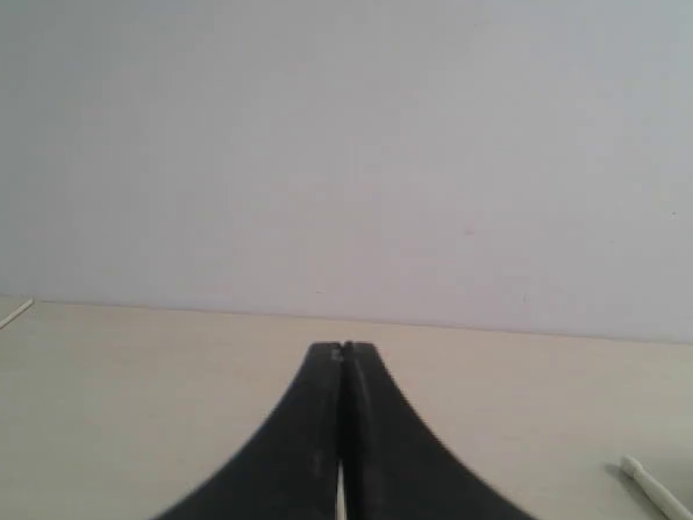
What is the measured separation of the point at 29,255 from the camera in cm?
68.9

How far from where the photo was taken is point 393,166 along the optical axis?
634mm

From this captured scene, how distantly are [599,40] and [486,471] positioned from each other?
0.429 metres

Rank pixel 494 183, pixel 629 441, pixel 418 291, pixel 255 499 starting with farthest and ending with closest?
1. pixel 418 291
2. pixel 494 183
3. pixel 629 441
4. pixel 255 499

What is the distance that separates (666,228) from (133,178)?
60.6cm

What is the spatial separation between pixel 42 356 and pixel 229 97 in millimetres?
330

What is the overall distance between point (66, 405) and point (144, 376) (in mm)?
73

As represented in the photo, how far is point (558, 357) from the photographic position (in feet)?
2.179

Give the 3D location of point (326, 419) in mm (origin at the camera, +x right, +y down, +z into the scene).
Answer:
(-3, 24, 87)

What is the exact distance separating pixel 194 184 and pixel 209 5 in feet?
0.628

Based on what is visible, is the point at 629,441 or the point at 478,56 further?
the point at 478,56

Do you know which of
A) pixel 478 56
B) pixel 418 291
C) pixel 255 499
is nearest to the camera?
pixel 255 499

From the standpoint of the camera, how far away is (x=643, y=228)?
65.5 centimetres

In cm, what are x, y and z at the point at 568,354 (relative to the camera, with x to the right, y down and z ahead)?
(25.6, 10.8, 67.5)

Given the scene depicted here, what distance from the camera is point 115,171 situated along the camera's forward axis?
0.644 meters

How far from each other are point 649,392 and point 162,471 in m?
0.482

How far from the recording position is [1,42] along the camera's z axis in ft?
1.939

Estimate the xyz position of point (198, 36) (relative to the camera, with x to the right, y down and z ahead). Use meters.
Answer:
(-0.153, -0.231, 0.583)

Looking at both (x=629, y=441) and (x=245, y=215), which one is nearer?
(x=629, y=441)

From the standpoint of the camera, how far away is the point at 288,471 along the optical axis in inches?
2.88

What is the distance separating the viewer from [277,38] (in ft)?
1.908

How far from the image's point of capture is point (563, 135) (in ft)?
2.017
